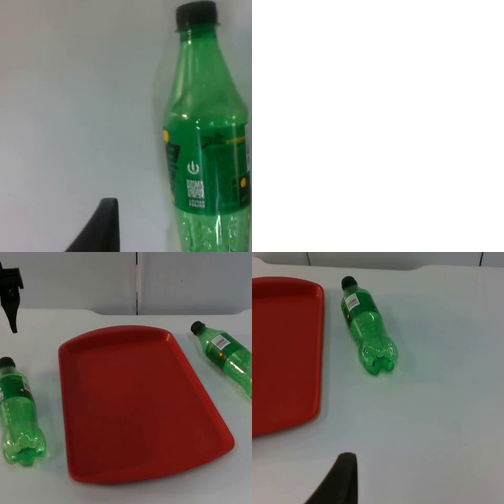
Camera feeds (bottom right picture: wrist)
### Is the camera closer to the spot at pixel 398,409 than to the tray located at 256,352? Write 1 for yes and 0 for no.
1

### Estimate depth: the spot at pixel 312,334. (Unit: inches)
~23.2 in.

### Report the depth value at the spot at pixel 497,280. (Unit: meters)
~0.681 m.

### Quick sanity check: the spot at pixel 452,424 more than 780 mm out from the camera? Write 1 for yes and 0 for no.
0

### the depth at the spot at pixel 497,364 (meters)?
~0.523 m.

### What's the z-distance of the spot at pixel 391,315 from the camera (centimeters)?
~62.1 cm.

